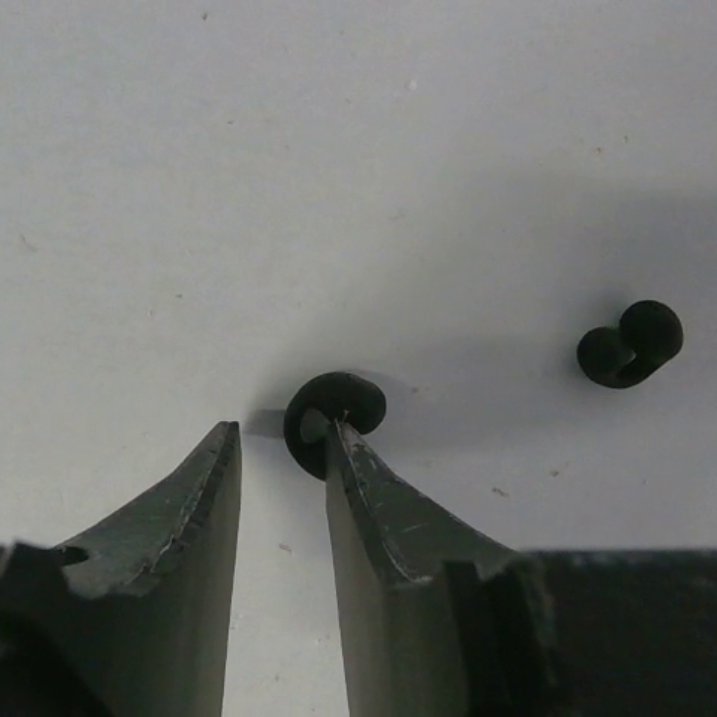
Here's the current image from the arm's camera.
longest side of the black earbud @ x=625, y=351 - 27 mm
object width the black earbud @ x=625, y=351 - 16 mm
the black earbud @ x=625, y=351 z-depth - 170 mm
